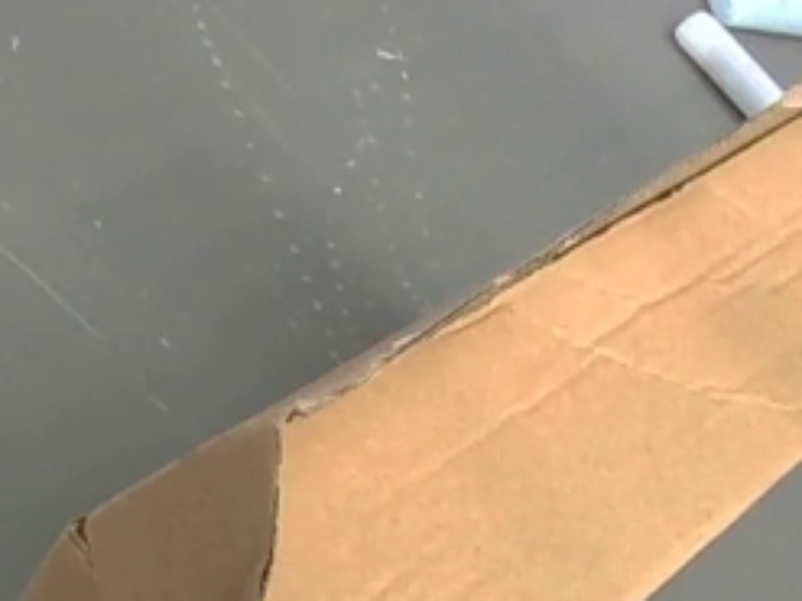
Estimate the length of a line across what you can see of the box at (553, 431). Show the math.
Physical size ≈ 6.0 cm
Edges: (474, 298), (651, 593)
Apparent size = √((651 − 474)² + (593 − 298)²) = 344 px
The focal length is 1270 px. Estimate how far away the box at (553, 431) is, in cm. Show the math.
Depth = focal length × physical size / apparent size = 1270 × 6.0 / 344 = 22.2 cm
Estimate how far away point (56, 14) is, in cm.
46.2
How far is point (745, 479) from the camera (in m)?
0.233
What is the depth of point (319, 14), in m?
0.517
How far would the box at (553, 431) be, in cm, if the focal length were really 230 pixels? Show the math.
Depth = focal length × physical size / apparent size = 230 × 6.0 / 344 = 4.0 cm
